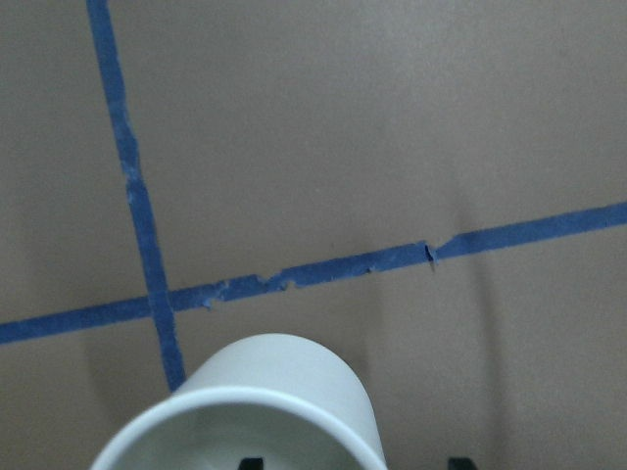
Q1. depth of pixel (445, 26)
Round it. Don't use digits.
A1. Twenty centimetres.

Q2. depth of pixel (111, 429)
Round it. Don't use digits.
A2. Twenty-one centimetres.

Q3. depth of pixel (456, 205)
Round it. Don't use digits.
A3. Twenty centimetres.

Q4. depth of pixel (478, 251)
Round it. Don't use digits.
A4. Twenty centimetres.

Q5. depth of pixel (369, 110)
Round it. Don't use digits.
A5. Twenty centimetres.

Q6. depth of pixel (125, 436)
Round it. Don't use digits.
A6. Fourteen centimetres.

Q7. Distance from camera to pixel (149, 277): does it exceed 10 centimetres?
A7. Yes.

